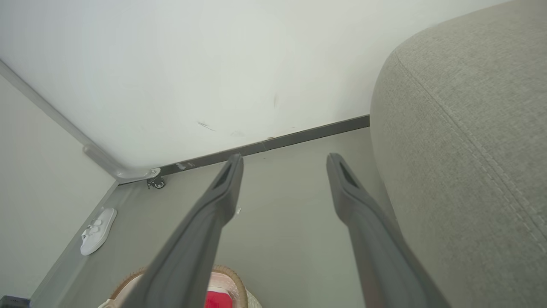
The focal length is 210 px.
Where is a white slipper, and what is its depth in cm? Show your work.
Location: (97, 231)
Edge pixels: (90, 225), (106, 238)
Apparent size = sqrt((106 - 90)^2 + (238 - 225)^2) = 21 px
True size ≈ 7.4 cm
Distance = focal length * true size / apparent size = 210 * 7.4 / 21 = 74.0 cm
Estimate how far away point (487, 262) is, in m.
0.14
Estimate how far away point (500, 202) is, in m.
0.14
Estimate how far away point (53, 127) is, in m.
0.67
